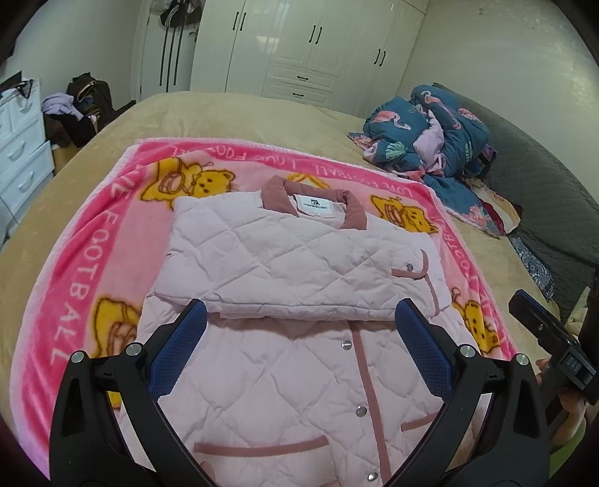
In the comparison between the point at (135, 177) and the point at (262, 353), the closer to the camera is the point at (262, 353).
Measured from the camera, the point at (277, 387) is 22.5 centimeters away.
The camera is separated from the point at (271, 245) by 32.4 centimeters.
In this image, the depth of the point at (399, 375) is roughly 26.2 centimeters.
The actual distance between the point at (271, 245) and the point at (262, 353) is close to 14.8 centimeters.
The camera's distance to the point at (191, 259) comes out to 28.2 centimeters.
